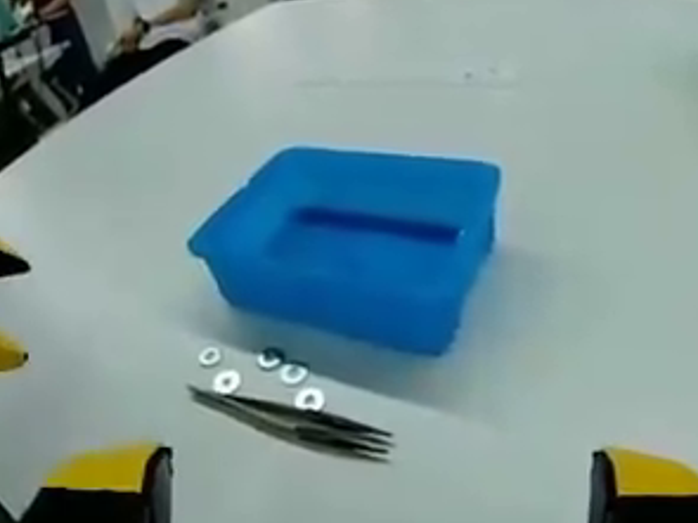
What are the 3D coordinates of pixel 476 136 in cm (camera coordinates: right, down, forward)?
(11.7, -11.4, 43.7)

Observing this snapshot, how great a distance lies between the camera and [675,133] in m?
0.38

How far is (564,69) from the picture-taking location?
516mm

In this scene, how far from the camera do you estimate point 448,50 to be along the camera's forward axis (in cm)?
62.4

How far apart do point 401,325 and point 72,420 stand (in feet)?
0.71

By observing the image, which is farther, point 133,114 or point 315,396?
point 133,114

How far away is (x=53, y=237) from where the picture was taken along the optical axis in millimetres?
460

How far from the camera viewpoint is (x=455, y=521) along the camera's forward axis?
0.642 ft

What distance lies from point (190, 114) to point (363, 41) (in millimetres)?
291

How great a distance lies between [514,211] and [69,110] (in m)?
2.31

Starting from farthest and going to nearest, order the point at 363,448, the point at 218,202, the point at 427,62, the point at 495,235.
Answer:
the point at 427,62 → the point at 218,202 → the point at 495,235 → the point at 363,448

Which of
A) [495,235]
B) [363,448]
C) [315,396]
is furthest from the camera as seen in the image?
[495,235]

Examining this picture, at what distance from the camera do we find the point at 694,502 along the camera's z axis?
64 millimetres

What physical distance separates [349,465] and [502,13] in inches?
29.83

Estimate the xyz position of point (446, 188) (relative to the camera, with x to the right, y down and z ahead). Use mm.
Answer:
(63, -47, 319)

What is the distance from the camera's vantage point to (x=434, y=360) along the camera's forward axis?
0.870ft

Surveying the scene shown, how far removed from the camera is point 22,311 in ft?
1.22

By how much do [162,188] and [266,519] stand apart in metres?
0.37

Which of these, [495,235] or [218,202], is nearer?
[495,235]

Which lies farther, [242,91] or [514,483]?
[242,91]

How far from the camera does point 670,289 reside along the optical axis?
0.26 meters

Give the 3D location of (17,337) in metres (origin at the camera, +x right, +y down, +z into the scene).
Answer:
(-0.274, 0.070, 0.348)

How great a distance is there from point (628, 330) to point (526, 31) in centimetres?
54.6
